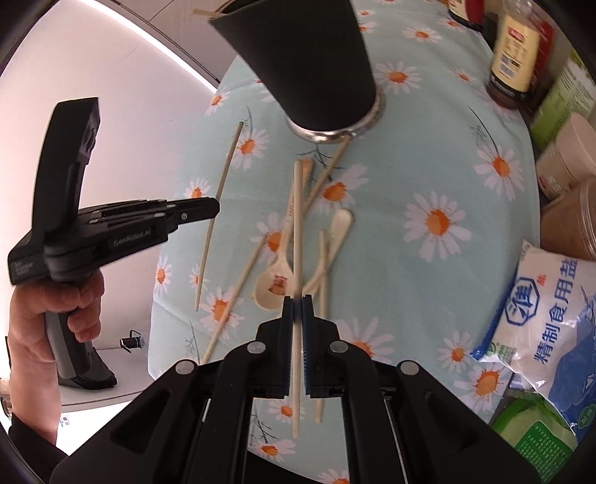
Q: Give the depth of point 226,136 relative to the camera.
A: It's roughly 11.4 inches from the lens.
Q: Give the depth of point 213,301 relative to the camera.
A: It's roughly 10.0 inches from the lens.
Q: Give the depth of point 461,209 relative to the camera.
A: It's roughly 6.4 inches from the lens.
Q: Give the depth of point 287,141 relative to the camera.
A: It's roughly 9.6 inches from the lens.
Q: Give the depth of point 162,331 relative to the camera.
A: It's roughly 11.5 inches from the lens.
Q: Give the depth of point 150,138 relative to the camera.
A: It's roughly 43.6 inches from the lens.
